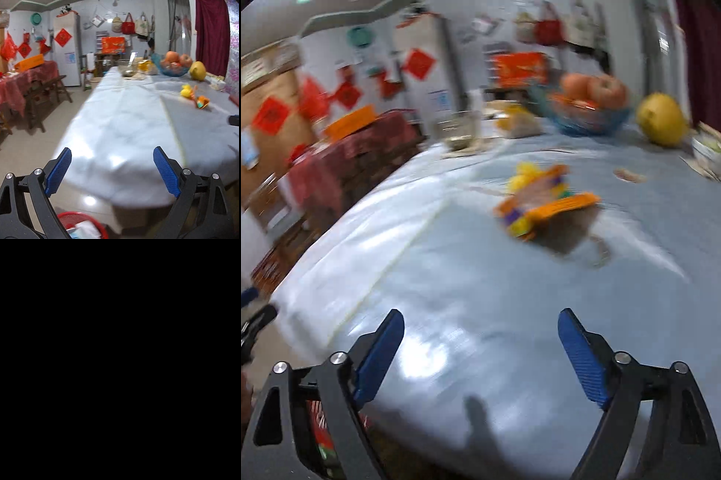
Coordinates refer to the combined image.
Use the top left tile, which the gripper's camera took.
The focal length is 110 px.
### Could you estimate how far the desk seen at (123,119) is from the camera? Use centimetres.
24 cm

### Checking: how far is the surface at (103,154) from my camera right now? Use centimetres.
16 cm

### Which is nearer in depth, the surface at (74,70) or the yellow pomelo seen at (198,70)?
The yellow pomelo seen at (198,70)

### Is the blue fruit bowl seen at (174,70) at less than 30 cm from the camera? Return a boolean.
False

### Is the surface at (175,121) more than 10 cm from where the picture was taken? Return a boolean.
True

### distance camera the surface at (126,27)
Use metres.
1.71 m

